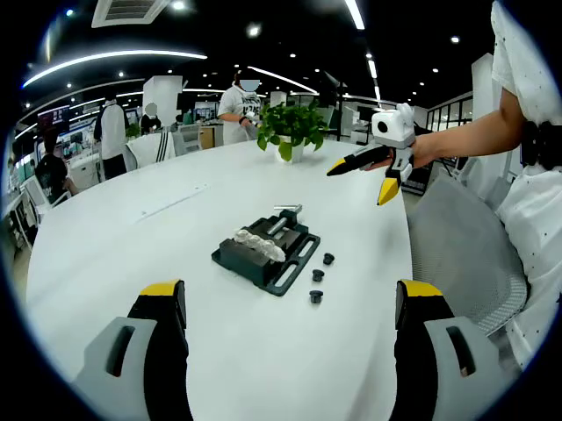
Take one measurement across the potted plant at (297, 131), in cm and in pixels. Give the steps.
True size ≈ 28.4 cm
Edge pixels: (258, 135), (320, 130)
Size in the image = √((320 - 258)² + (135 - 130)²) = 62 px
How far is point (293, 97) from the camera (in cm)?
543.9
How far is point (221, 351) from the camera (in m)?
0.15
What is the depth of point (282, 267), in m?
0.27
